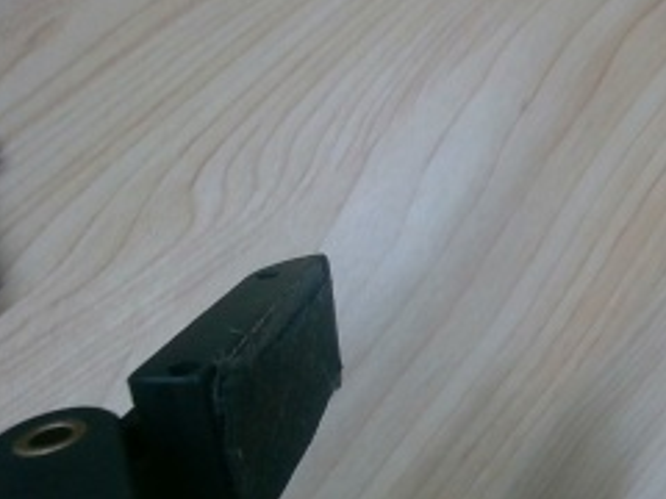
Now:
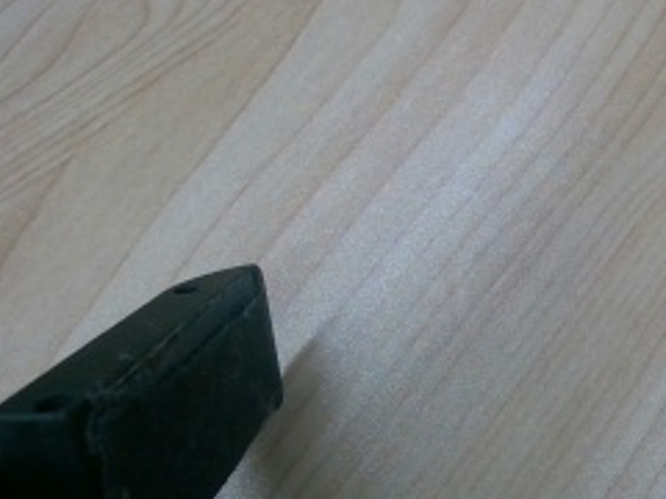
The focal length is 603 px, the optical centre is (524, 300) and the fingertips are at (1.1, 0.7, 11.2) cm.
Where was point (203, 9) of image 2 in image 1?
[241, 214]
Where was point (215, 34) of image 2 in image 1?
[251, 239]
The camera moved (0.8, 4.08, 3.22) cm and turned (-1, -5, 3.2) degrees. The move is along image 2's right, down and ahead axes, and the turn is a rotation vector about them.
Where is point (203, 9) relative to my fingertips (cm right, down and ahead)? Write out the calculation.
Same point in image 1: (241, 214)
Lens distortion: small
Corrected for the turn = (241, 214) rotated by (1, 5, -3.2) degrees = (298, 221)
Disparity in y = 221 − 9 = 212 px
Pixels from centre = 221 − 300 = -79 px
Depth = (focal length × move down − pixels from centre × move ahead) / disparity = (603 × 4.08 − (-79) × 3.22) / 212 = (2460.24 − (-254.38)) / 212 = 2714.62 / 212 = 12.8 cm
Right of the camera ≈ -6.9 cm
Down from the camera ≈ -6.3 cm
From the fingertips = (right, down, depth) − fingertips = (-6.9, -6.3, 12.8) − (1.1, 0.7, 11.2) = (-8.0, -7.0, 1.6) cm
Between the fingers? no
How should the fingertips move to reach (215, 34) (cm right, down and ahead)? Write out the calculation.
Same point in image 1: (251, 239)
Lens distortion: small
Corrected for the turn = (251, 239) rotated by (1, 5, -3.2) degrees = (309, 244)
Disparity in y = 244 − 34 = 210 px
Pixels from centre = 244 − 300 = -56 px
Depth = (focal length × move down − pixels from centre × move ahead) / disparity = (603 × 4.08 − (-56) × 3.22) / 210 = (2460.24 − (-180.32)) / 210 = 2640.56 / 210 = 12.6 cm
Right of the camera = (x − centre x) × depth / focal length = (215 − 524) × 12.6 / 603 = -6.5 cm
Down from the camera = (y − centre y) × depth / focal length = (34 − 300) × 12.6 / 603 = -5.6 cm
From the fingertips = (right, down, depth) − fingertips = (-6.5, -5.6, 12.6) − (1.1, 0.7, 11.2) = (-7.6, -6.3, 1.4) cm
Between the fingers? no
